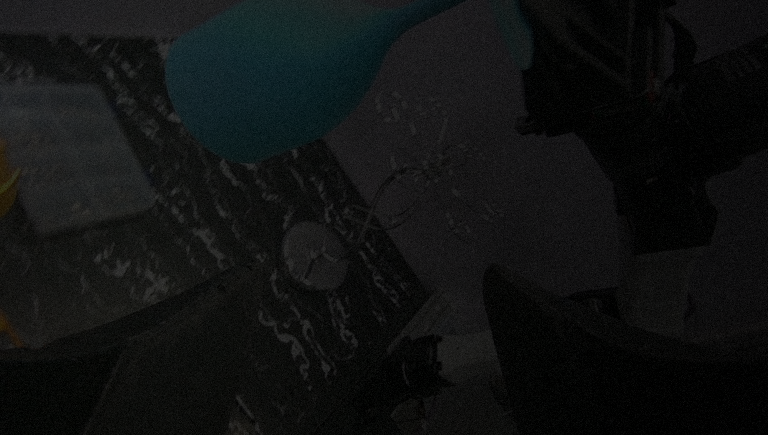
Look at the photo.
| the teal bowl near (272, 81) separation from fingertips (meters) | 0.102 |
